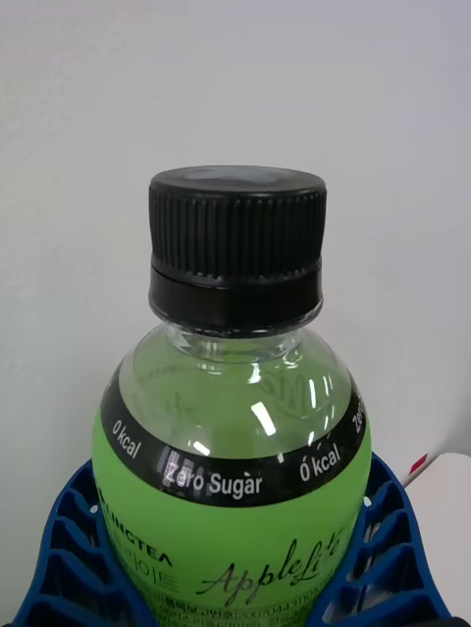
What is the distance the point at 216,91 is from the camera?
0.647ft

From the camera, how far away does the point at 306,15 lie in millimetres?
214

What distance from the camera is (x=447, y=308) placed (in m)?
0.410

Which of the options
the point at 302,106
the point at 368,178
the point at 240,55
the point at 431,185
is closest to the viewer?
the point at 240,55

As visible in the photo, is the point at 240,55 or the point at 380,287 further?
the point at 380,287

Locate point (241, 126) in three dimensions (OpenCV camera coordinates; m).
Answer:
(0.004, -0.104, 0.211)

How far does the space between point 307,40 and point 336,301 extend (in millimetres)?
174

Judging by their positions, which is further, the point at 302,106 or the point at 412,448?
the point at 412,448

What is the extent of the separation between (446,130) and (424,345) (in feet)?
0.686

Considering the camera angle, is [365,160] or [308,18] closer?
[308,18]

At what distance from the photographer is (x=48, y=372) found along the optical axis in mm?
191

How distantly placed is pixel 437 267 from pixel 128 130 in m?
0.316

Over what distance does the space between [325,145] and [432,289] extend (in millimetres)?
206

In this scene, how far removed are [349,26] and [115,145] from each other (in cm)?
16.8

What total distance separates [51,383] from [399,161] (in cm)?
28.7

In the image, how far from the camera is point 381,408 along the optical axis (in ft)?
1.342

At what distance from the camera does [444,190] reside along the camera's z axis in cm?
34.1

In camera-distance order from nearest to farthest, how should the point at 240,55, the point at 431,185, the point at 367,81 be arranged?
the point at 240,55
the point at 367,81
the point at 431,185

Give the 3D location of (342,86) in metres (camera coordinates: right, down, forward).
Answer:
(0.069, -0.146, 0.243)

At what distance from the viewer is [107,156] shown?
0.576 ft

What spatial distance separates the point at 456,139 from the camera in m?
0.327

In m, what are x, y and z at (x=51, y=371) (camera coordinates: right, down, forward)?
(-0.091, 0.028, 0.191)

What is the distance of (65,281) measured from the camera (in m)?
0.182
